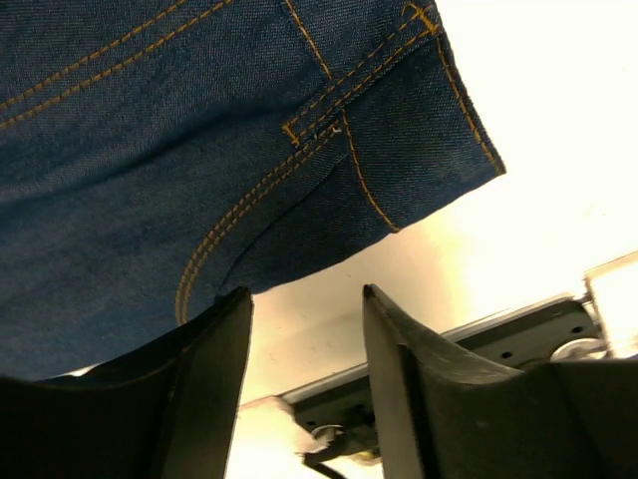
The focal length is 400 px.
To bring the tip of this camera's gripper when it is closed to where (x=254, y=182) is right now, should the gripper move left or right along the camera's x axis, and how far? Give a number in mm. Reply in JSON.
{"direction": "left", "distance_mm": 24}

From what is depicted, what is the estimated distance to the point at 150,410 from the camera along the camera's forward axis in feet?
0.205

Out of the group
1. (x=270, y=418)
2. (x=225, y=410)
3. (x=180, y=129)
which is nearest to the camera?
(x=225, y=410)

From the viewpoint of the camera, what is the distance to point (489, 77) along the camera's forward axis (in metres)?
0.149

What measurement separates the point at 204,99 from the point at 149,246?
0.083 metres

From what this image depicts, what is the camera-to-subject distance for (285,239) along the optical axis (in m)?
0.191

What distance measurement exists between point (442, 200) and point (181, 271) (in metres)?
0.133

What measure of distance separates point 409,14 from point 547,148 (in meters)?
0.082

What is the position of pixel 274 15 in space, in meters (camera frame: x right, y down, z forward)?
(-0.016, -0.078, 0.135)

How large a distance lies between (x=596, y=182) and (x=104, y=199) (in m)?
0.224

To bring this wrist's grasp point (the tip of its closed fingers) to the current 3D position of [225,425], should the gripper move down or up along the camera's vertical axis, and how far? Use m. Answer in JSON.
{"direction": "down", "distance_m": 0.032}

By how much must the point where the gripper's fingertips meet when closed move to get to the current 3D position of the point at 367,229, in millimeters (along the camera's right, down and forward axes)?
(26, -25, 32)

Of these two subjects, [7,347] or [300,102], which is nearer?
[300,102]

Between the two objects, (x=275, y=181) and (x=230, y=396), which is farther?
(x=275, y=181)

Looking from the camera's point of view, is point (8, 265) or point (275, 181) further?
point (8, 265)

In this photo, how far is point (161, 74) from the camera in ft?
0.480

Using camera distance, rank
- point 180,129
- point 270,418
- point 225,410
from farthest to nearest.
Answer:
point 270,418 > point 180,129 > point 225,410

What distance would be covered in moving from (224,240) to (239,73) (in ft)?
0.260

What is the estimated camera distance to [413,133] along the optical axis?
15.6cm

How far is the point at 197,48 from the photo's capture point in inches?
5.56

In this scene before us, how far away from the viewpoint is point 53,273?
207 mm

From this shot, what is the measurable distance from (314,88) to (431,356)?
0.365 feet

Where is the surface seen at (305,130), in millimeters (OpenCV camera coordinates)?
(-6, -46, 161)

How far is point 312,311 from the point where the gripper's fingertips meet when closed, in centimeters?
7.8

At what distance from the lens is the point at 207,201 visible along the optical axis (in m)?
0.180

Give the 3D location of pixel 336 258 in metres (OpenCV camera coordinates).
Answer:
(0.008, 0.008, 0.193)

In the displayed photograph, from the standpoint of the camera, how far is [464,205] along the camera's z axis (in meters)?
0.182
